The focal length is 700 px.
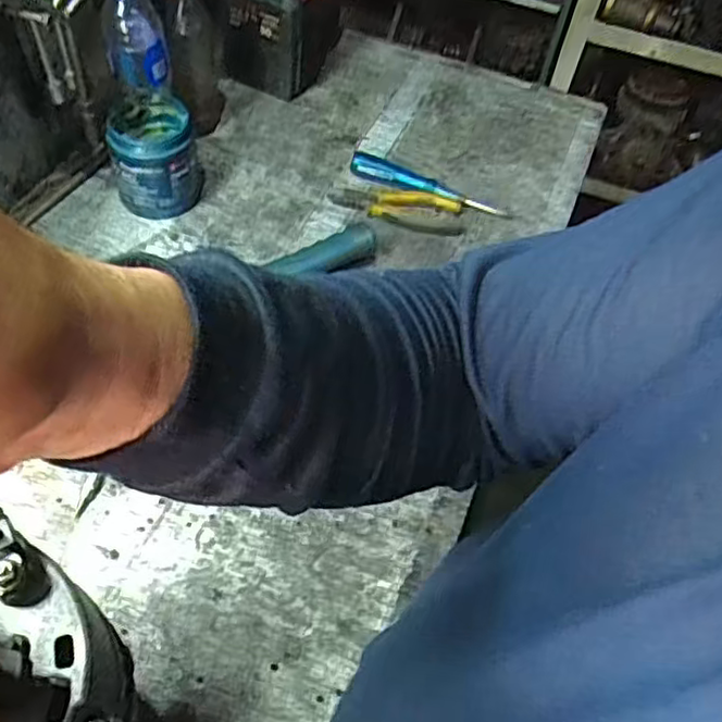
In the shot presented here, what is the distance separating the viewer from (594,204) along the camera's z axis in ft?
4.94

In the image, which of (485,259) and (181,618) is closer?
(485,259)

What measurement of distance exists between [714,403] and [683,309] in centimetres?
3.6

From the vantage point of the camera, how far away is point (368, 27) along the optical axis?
171.1cm

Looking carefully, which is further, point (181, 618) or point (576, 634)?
point (181, 618)

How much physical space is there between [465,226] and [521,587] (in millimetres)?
594

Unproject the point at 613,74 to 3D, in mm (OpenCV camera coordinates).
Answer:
(509, -579, 1456)

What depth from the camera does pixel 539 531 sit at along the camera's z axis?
0.30 m

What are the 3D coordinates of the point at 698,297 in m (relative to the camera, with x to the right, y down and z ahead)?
(0.115, -0.021, 0.245)

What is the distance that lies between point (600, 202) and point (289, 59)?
863mm

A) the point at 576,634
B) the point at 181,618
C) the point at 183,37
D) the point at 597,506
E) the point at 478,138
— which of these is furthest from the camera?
the point at 478,138

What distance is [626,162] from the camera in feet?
5.04

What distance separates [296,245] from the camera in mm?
771

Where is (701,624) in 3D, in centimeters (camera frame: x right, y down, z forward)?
(9.9, 7.7, 20.8)

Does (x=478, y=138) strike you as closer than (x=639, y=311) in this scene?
No

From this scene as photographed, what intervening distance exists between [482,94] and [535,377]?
0.78m

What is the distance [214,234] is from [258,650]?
45.5cm

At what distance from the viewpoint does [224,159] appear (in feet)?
2.79

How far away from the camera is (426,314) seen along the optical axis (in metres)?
0.31

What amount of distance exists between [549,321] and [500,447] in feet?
0.24

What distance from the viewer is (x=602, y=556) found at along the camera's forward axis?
24.8 centimetres

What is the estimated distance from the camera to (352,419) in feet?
0.84

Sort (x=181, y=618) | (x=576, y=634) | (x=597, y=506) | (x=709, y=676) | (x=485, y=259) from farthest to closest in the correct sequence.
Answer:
1. (x=181, y=618)
2. (x=485, y=259)
3. (x=597, y=506)
4. (x=576, y=634)
5. (x=709, y=676)
